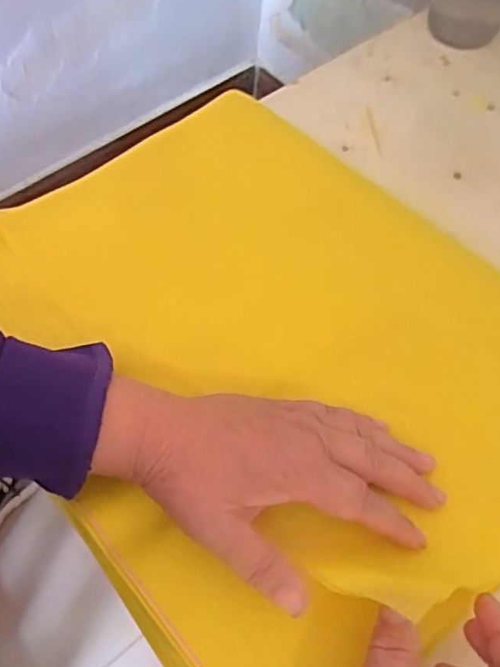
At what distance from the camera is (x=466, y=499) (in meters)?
0.301

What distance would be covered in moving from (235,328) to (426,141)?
0.309 m

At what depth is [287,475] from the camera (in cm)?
26.0

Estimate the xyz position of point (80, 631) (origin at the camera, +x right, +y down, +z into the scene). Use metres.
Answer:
(-0.213, 0.377, 0.638)

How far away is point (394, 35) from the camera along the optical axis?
0.648 meters

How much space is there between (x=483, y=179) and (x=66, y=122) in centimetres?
60.2

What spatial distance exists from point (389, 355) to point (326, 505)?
116 mm

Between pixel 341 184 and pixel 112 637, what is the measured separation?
57.3 cm

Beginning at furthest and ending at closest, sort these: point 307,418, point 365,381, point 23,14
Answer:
point 23,14, point 365,381, point 307,418

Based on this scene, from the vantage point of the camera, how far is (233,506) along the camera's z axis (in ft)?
0.820

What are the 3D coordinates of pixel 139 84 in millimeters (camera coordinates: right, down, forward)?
(-174, -356, 924)

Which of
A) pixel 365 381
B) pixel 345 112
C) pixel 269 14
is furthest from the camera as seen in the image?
pixel 269 14

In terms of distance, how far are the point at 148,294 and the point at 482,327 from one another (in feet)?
0.682

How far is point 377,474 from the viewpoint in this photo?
28.3 centimetres

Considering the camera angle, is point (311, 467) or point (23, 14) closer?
point (311, 467)

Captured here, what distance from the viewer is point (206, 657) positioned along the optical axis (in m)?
0.243

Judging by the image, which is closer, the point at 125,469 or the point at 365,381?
the point at 125,469

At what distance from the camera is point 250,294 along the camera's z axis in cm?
36.3

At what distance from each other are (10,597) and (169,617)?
0.528m

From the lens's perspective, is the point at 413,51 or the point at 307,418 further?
the point at 413,51

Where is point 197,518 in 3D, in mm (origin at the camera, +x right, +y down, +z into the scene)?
(-25, 87, 246)

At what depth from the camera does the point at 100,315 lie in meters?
0.350

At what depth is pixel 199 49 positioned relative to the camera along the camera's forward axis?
0.969 meters
